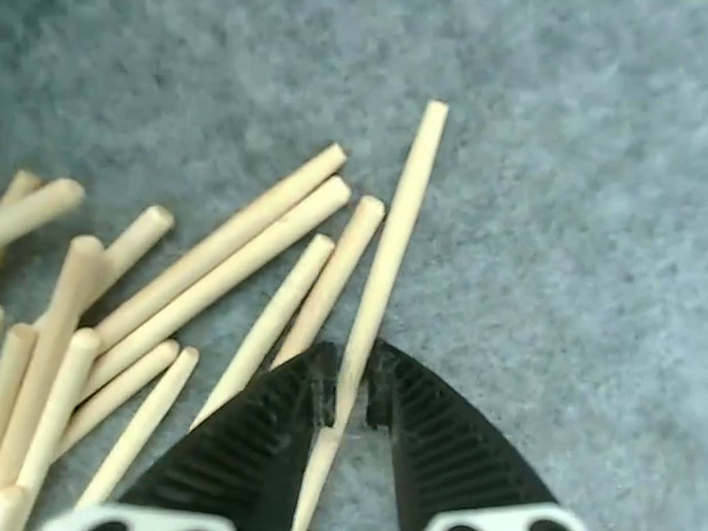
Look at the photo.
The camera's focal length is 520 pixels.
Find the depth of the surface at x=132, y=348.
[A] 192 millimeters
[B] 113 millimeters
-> B
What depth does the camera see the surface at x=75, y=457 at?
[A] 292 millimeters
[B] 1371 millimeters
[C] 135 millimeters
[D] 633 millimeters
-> C
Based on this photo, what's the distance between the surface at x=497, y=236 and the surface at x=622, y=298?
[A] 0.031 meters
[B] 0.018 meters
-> A
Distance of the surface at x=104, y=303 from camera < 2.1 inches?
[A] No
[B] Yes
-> A
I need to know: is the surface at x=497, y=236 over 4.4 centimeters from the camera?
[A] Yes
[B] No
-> A
